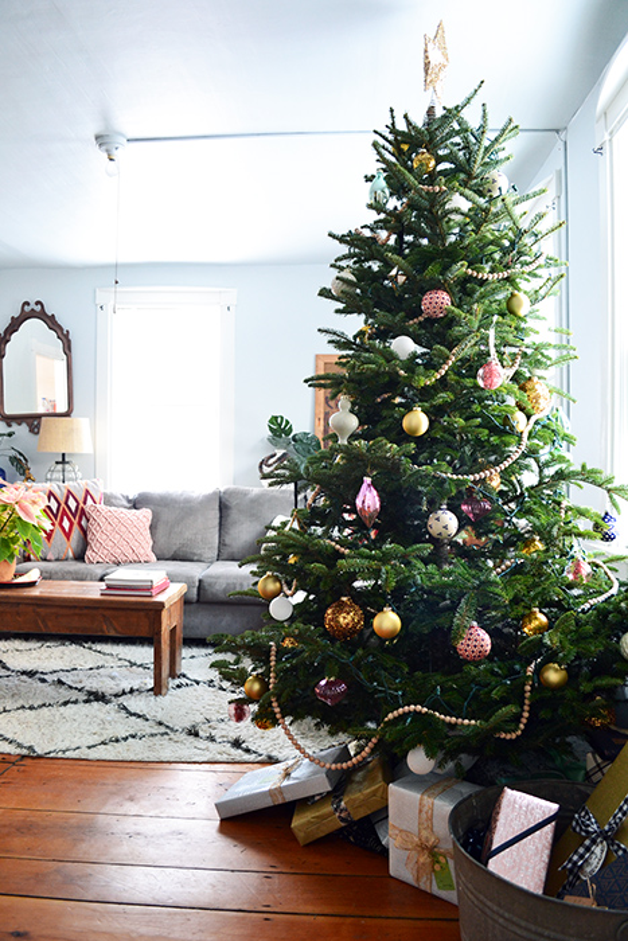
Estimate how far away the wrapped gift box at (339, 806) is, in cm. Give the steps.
Edges: (293, 833), (388, 778)
Actual size: about 28.4 cm
Apparent size = sqrt((388 - 293)^2 + (833 - 778)^2) = 110 px
Focal length: about 690 px
Depth = focal length * actual size / apparent size = 690 * 28.4 / 110 = 178.1 cm
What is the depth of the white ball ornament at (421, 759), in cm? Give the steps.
Edges: (410, 750), (430, 772)
Actual size: about 6.9 cm
Apparent size = sqrt((430 - 410)^2 + (772 - 750)^2) = 30 px
Depth = focal length * actual size / apparent size = 690 * 6.9 / 30 = 158.7 cm
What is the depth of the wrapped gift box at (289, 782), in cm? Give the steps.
Edges: (215, 809), (343, 773)
Actual size: about 36.5 cm
Apparent size = sqrt((343 - 215)^2 + (809 - 773)^2) = 133 px
Depth = focal length * actual size / apparent size = 690 * 36.5 / 133 = 189.4 cm
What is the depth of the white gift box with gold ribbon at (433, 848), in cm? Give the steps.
Edges: (434, 773), (434, 895)
Actual size: about 28.0 cm
Apparent size = 895 - 773 = 122 px
Depth = focal length * actual size / apparent size = 690 * 28.0 / 122 = 158.4 cm
